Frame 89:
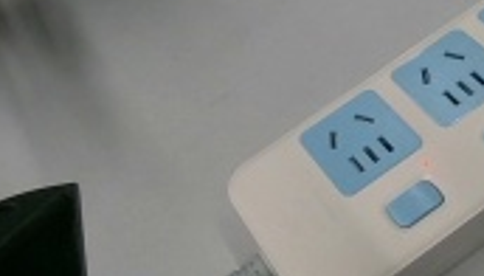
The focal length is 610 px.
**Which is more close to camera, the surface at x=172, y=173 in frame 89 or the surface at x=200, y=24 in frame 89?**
surface at x=172, y=173 in frame 89

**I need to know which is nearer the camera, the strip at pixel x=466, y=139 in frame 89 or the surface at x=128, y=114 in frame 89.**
strip at pixel x=466, y=139 in frame 89

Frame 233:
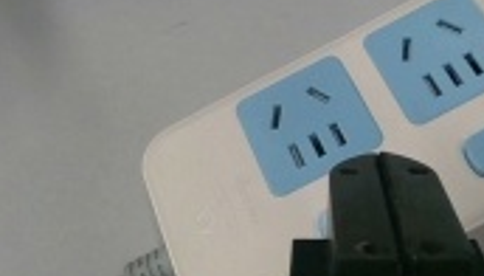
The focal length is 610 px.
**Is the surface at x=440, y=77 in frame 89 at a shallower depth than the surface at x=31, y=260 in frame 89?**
no

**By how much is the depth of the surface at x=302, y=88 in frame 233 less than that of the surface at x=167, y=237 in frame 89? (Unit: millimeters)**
82

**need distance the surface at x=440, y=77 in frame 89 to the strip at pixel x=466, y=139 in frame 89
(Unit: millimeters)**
29

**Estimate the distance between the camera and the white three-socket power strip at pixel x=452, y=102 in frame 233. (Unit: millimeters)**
159

